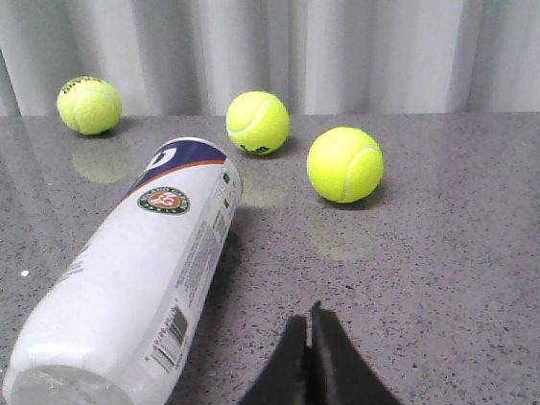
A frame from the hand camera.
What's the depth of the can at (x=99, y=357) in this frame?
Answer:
Roughly 193 millimetres
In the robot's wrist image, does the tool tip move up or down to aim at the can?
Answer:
Down
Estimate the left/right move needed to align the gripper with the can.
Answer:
86 millimetres left
